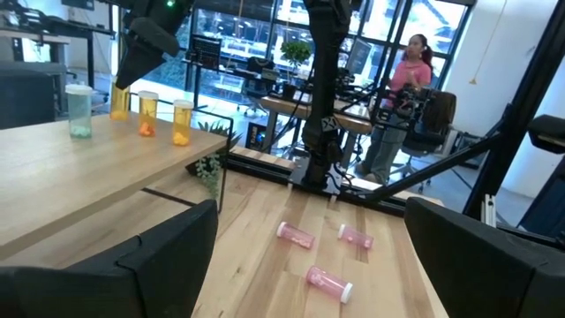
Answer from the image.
how far in front of the tool tip is the white ribbed cap at (x=73, y=88), along the approach
Give it in inches. Number only. -> 9.6
Looking at the wrist camera feed, what's the up/down separation between the white ribbed cap at (x=73, y=88) and the gripper's pointing line in inches? Number only. Count up as positive. -> 0.9
Left or right: where is the white ribbed cap at (x=73, y=88) relative to the jaws? -> left
